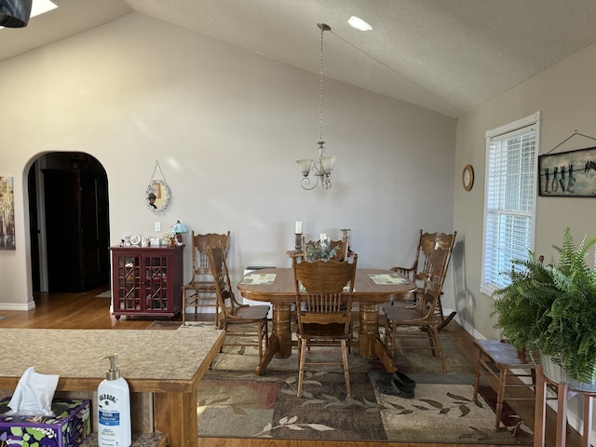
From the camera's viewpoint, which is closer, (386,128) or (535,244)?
(535,244)

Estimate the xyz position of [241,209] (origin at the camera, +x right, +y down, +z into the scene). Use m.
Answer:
(-0.68, -0.16, 5.48)

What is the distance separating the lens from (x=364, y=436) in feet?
9.09

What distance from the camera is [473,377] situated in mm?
3631

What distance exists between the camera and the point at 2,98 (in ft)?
18.1

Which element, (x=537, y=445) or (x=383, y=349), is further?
(x=383, y=349)

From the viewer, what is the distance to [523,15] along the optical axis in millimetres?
2553

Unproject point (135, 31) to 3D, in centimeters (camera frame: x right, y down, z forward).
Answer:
(-194, -229, 540)

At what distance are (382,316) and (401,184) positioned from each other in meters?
1.57

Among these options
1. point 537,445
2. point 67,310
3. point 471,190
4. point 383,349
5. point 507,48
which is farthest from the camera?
point 67,310

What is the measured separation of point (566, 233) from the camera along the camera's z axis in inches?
71.0

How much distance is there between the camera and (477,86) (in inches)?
159

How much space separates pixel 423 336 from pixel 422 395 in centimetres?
102

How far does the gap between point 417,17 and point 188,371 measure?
2699mm

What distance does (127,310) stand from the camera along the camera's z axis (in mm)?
5246

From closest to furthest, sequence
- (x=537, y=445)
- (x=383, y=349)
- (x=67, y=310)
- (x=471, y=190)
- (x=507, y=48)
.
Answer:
(x=537, y=445), (x=507, y=48), (x=383, y=349), (x=471, y=190), (x=67, y=310)

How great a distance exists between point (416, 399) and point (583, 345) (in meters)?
1.89

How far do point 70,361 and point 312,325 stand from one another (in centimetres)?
233

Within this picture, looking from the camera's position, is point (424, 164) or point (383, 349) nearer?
point (383, 349)

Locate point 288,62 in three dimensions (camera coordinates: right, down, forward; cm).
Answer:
(-11, -189, 532)

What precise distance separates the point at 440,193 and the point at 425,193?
176 mm

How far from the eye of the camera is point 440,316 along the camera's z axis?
5078mm

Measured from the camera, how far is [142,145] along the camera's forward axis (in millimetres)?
5480
